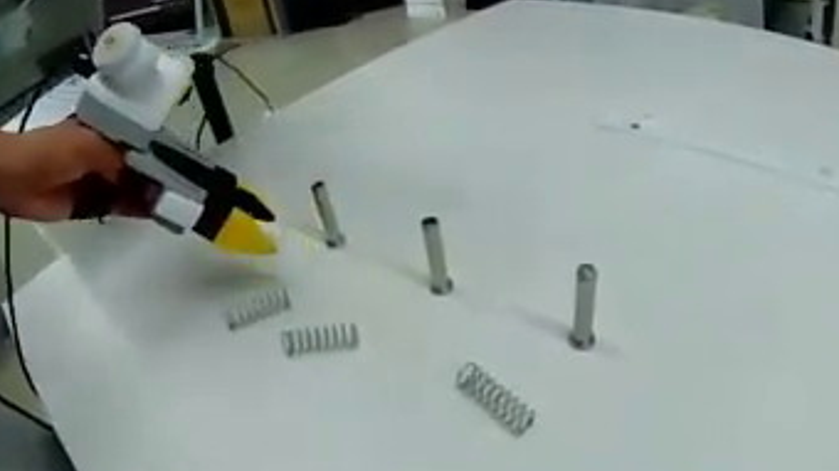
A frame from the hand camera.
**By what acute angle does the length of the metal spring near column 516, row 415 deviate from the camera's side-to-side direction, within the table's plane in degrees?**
52

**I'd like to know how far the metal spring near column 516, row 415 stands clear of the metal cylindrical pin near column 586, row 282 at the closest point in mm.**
54

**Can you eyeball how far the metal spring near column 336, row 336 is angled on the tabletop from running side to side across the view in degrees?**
2

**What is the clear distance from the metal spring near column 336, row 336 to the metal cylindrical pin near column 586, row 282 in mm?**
137

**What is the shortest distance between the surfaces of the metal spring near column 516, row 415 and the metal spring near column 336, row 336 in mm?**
77

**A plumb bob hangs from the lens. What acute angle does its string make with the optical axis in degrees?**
55

